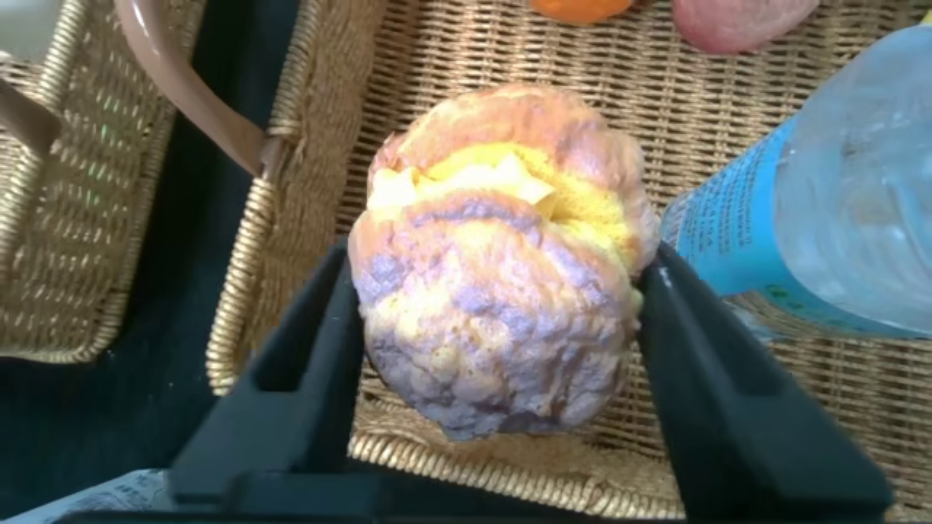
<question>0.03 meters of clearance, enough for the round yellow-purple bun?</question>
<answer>no</answer>
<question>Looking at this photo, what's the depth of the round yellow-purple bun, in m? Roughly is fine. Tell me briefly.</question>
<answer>Approximately 0.08 meters.</answer>
